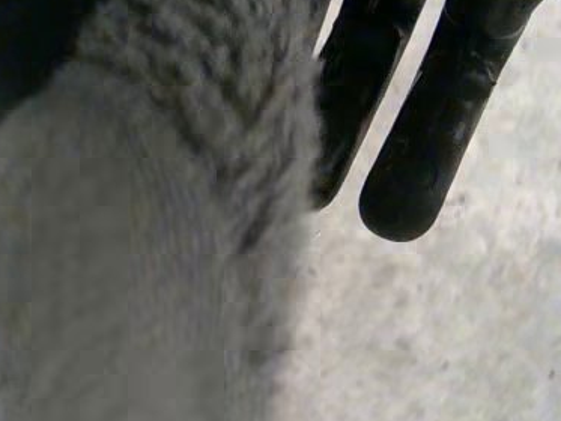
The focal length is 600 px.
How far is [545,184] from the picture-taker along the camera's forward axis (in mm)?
663

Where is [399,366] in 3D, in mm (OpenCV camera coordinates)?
(126, 167, 647)

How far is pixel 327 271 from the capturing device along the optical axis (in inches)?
27.07

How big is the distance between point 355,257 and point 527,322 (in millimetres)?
186

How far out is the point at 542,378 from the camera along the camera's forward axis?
61.8 cm

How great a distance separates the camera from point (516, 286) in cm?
64.3

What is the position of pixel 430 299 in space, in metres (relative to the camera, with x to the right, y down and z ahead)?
(0.161, 0.097, 0.658)

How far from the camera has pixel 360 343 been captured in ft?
2.169

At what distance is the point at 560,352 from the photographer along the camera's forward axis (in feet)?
2.034

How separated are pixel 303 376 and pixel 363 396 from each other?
68 millimetres

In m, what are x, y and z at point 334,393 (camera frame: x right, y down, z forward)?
(0.058, 0.200, 0.653)

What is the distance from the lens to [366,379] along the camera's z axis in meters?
0.650

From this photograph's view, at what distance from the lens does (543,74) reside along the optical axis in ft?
2.273

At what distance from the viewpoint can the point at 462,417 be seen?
62.3 centimetres

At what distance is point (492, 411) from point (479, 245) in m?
0.171

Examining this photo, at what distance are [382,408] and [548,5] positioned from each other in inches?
19.33

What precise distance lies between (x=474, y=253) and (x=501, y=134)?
13.7 centimetres

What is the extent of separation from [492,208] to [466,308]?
0.113 meters
